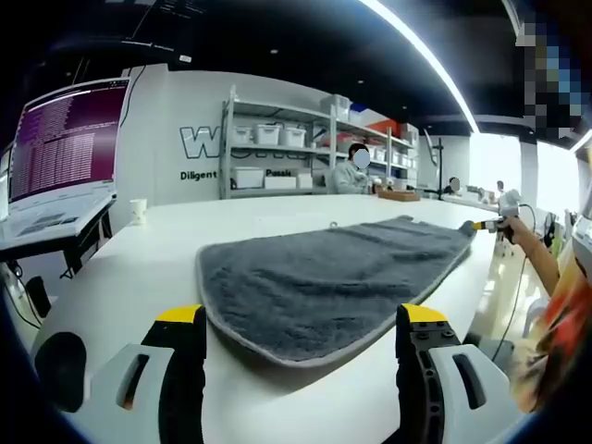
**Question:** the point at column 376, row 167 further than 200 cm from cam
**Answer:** Yes.

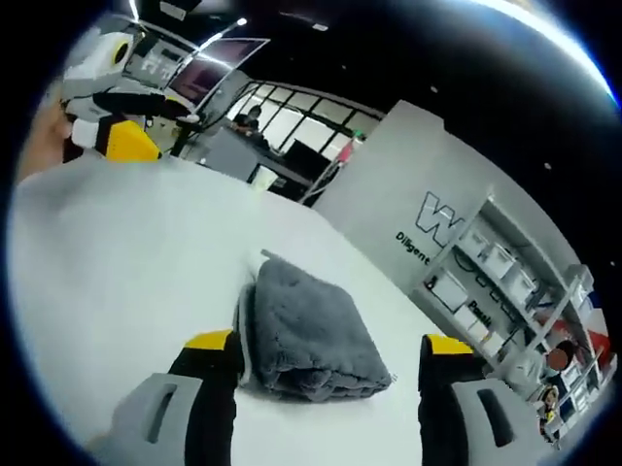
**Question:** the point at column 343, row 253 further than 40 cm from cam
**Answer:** Yes.

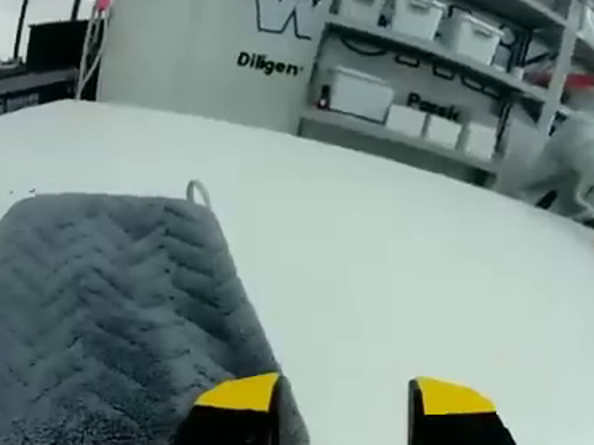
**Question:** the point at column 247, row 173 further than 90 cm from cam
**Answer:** No.

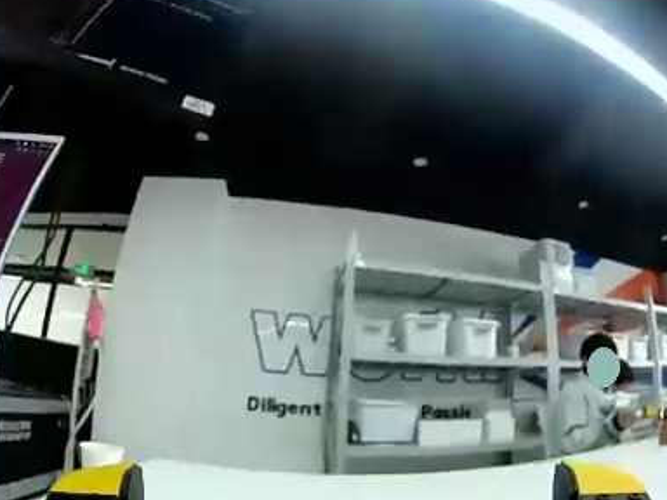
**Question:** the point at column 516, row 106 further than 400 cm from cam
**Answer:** No.

